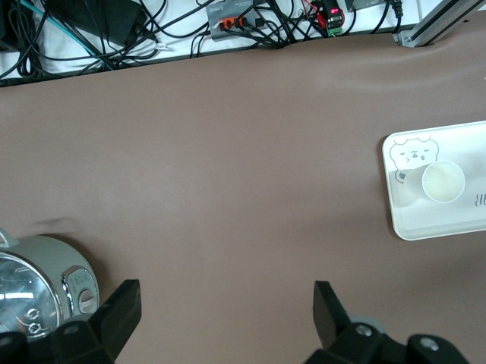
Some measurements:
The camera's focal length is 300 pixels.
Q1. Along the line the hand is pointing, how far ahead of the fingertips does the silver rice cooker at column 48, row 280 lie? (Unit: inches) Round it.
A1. The silver rice cooker at column 48, row 280 is 11 inches ahead.

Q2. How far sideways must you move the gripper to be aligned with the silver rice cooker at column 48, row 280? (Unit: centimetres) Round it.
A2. About 30 centimetres left, I think.

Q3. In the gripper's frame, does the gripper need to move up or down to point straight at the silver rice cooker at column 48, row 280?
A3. You'd move down.

